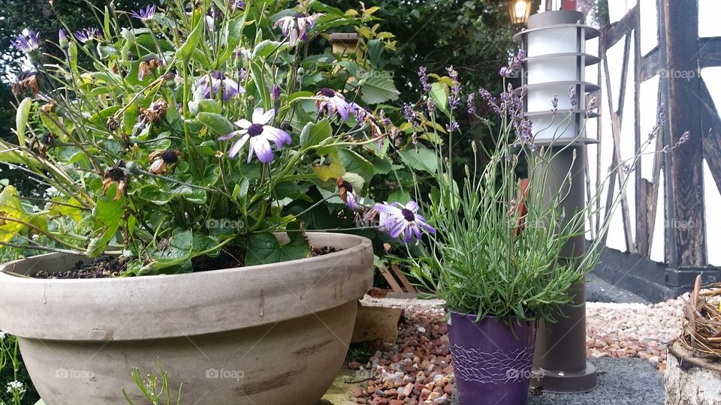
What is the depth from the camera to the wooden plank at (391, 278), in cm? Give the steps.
Opposite edges: (381, 266), (399, 293)
Real size across the view ~ 22.8 cm
Size in pixels = sqrt((399 - 381)**2 + (293 - 266)**2) = 32 px
Focal length ~ 530 px
Distance from the camera = focal length * real size / size in pixels = 530 * 22.8 / 32 = 377.6 cm
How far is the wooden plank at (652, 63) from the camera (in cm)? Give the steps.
Opposite edges: (657, 46), (642, 81)
Real size across the view ~ 23.3 cm
Size in pixels = sqrt((657 - 642)**2 + (81 - 46)**2) = 38 px
Distance from the camera = focal length * real size / size in pixels = 530 * 23.3 / 38 = 325.0 cm
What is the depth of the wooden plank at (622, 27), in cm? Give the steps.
Opposite edges: (601, 42), (638, 13)
Real size across the view ~ 33.7 cm
Size in pixels = sqrt((638 - 601)**2 + (42 - 13)**2) = 47 px
Distance from the camera = focal length * real size / size in pixels = 530 * 33.7 / 47 = 380.0 cm
